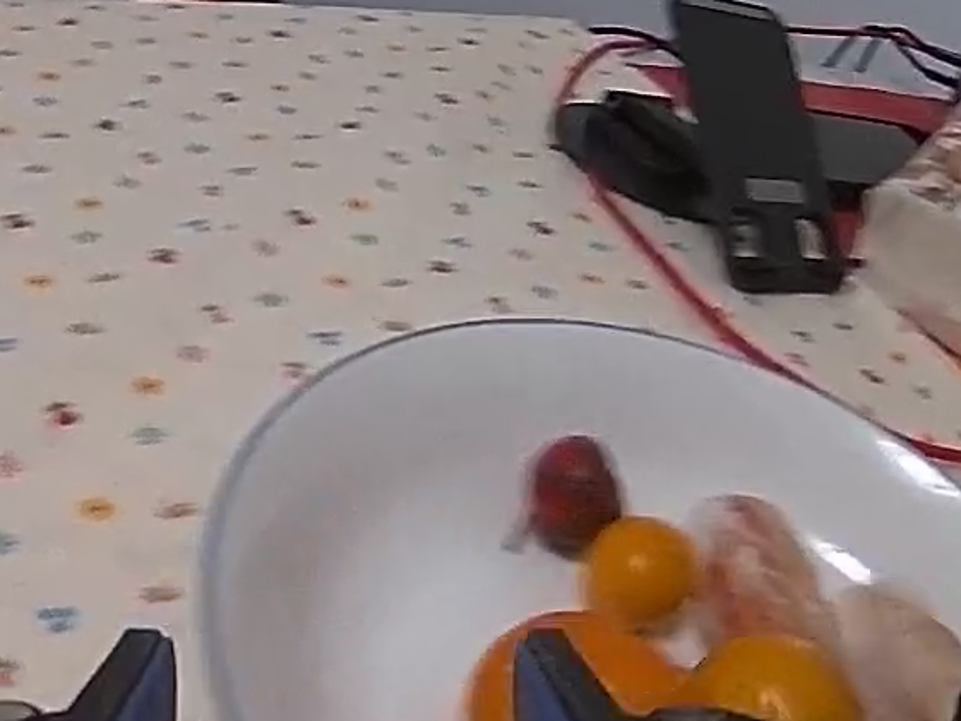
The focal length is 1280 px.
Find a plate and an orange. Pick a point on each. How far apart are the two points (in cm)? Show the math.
Plate: at (358, 569), depth ≈ 25.9 cm
Orange: at (634, 569), depth ≈ 26.3 cm
Gap in the image plane ≈ 5.8 cm
Depth gap = 26.3 − 25.9 = 0.4 cm
Distance = √(gap in the image plane² + depth gap²) = √(5.8² + 0.4²) = 5.8 cm
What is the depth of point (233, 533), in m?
0.23
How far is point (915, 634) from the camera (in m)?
0.25
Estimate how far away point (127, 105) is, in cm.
43.8
